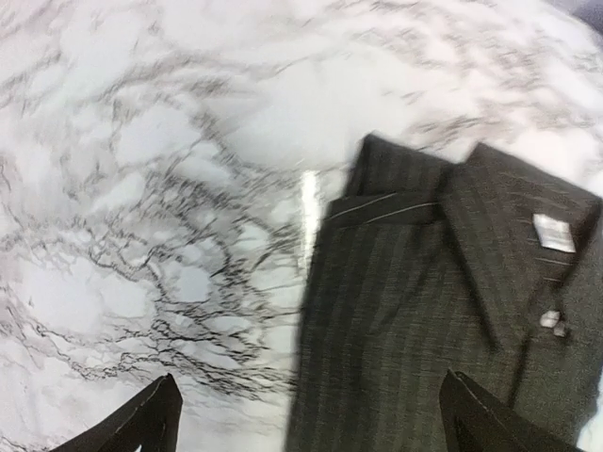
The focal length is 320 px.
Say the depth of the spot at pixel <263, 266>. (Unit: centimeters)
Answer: The depth is 17.9cm.
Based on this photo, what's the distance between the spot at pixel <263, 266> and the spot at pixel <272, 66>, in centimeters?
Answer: Roughly 13.4cm.
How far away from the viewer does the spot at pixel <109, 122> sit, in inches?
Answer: That's 7.0in.
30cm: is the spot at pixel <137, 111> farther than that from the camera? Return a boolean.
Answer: False
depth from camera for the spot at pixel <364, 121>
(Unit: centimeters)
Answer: Its depth is about 19.9cm.
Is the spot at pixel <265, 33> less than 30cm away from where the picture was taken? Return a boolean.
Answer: True
